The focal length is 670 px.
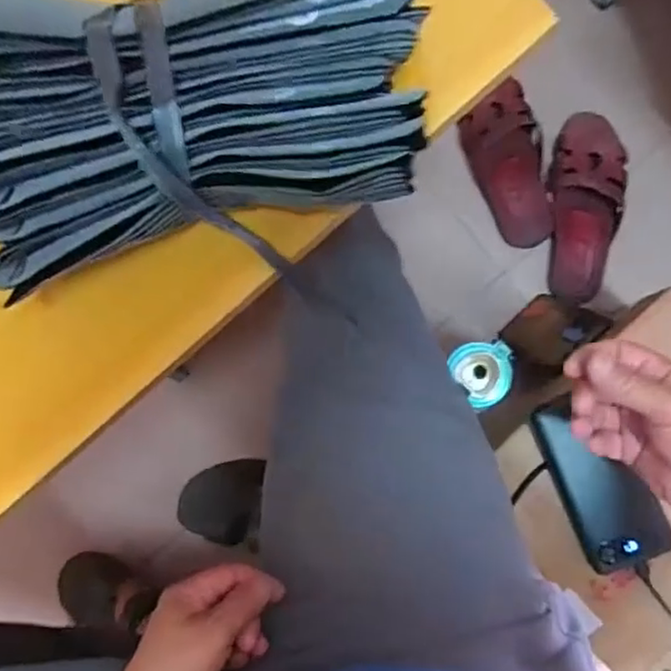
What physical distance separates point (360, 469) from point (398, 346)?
3.84 inches

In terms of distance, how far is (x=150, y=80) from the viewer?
0.287 m

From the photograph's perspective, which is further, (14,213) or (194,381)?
(194,381)

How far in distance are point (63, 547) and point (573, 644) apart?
641mm

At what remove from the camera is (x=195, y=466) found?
90.0cm

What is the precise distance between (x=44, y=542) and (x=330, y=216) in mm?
660

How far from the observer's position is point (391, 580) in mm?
469

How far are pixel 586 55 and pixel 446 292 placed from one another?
34.3 centimetres

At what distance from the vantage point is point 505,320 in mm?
831

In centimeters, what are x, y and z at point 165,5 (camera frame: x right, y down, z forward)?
(-6.9, -13.4, 29.5)

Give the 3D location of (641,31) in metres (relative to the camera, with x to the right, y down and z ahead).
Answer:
(0.346, -0.339, 0.781)

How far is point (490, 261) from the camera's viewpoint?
0.827 m

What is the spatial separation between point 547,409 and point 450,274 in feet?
1.030

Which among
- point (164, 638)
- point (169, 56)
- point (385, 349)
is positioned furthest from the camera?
point (385, 349)

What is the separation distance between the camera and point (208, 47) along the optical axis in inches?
11.47

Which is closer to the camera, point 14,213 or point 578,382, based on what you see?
point 14,213

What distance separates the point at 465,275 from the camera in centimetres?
83.9

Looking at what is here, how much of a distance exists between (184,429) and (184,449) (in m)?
0.028

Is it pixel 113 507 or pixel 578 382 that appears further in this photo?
pixel 113 507

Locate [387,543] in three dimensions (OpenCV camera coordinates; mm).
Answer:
(39, 155, 481)

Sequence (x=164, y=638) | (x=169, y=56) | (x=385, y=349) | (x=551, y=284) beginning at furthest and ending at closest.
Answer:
(x=551, y=284)
(x=385, y=349)
(x=164, y=638)
(x=169, y=56)

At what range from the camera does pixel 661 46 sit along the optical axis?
2.547 ft

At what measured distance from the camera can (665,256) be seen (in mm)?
828
